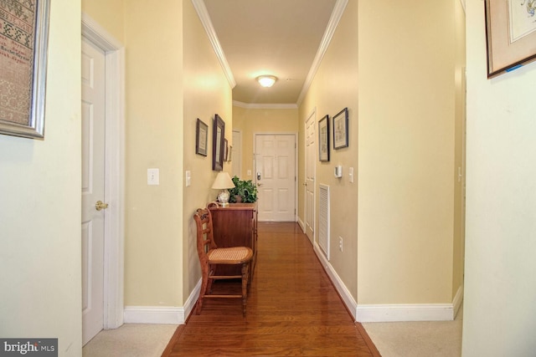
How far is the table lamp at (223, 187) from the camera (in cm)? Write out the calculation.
Endpoints: (229, 175), (219, 202)
Real size ~ 31.1 cm
Apparent size = sqrt((229 - 219)**2 + (202 - 175)**2) = 29 px
Focal length ~ 250 px
Distance = focal length * real size / apparent size = 250 * 31.1 / 29 = 268.1 cm
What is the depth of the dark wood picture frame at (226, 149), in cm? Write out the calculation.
Endpoints: (226, 139), (226, 161)
Real size ~ 34.9 cm
Apparent size = 161 - 139 = 22 px
Distance = focal length * real size / apparent size = 250 * 34.9 / 22 = 396.6 cm
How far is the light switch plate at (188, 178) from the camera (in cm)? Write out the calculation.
Endpoints: (188, 170), (188, 186)
Real size ~ 13.3 cm
Apparent size = 186 - 170 = 16 px
Distance = focal length * real size / apparent size = 250 * 13.3 / 16 = 207.8 cm
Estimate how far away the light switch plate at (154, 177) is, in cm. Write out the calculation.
Endpoints: (153, 168), (153, 185)
Real size ~ 12.9 cm
Apparent size = 185 - 168 = 17 px
Distance = focal length * real size / apparent size = 250 * 12.9 / 17 = 189.7 cm
